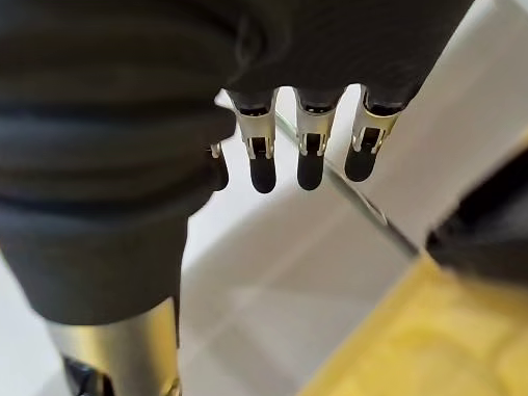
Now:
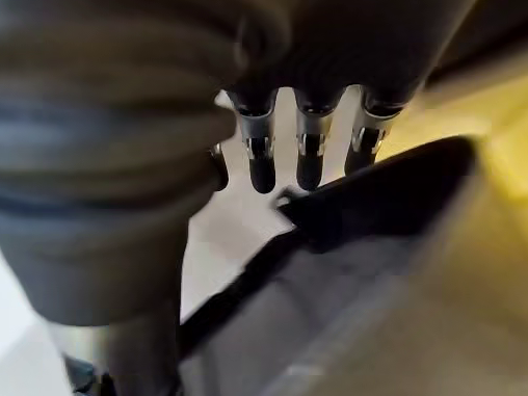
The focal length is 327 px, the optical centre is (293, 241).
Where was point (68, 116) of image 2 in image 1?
on the gripper
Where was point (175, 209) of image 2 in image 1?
on the gripper
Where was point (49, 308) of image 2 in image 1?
on the gripper
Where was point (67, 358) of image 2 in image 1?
on the gripper
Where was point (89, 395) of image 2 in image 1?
on the gripper
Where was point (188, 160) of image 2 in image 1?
on the gripper
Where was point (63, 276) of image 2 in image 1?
on the gripper
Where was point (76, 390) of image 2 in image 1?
on the gripper
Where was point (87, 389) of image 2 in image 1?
on the gripper
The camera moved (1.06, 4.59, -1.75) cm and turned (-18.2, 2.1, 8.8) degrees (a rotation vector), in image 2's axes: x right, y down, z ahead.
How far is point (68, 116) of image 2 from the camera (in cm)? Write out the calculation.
Match in image 1: it moves with the camera, so can't triangulate
Depth ≈ 4.8 cm
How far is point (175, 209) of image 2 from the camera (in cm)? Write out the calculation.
Match in image 1: it moves with the camera, so can't triangulate
Depth ≈ 6.3 cm
